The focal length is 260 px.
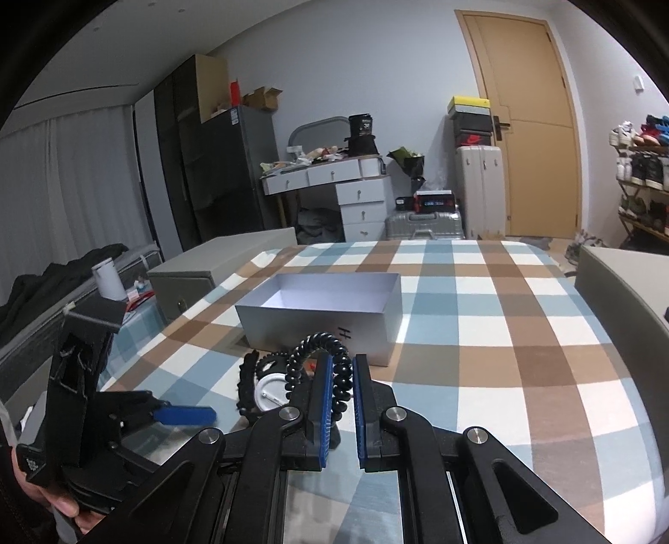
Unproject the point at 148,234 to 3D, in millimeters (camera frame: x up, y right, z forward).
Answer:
(530, -2388, 2759)

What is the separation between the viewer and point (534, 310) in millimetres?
276

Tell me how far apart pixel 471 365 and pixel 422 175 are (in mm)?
2046

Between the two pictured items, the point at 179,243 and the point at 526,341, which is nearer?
the point at 526,341

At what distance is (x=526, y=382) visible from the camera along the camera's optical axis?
0.181 metres

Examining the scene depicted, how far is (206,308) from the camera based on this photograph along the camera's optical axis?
18.42 inches

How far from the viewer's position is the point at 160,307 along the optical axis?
0.775 m

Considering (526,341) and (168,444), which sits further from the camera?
(526,341)

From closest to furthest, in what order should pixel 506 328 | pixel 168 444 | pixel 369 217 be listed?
1. pixel 168 444
2. pixel 506 328
3. pixel 369 217

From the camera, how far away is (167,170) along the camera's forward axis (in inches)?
92.88

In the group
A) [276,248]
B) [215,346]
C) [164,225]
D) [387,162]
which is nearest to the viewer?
[215,346]

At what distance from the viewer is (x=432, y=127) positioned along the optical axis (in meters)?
1.791

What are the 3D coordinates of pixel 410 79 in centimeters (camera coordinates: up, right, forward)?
(159.1, 59.6, 167.3)

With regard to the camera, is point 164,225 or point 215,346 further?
point 164,225

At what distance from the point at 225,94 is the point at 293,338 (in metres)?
2.921

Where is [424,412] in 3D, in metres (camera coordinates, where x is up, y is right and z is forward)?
(-0.116, 0.075, 0.187)

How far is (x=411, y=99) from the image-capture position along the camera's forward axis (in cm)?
174.4

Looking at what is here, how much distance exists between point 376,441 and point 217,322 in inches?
15.91

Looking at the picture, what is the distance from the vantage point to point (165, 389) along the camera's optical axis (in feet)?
0.841

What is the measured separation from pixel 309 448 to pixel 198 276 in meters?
0.609

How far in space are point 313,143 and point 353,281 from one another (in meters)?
2.125

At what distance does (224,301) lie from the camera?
484 mm

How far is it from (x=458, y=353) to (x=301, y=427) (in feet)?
0.744
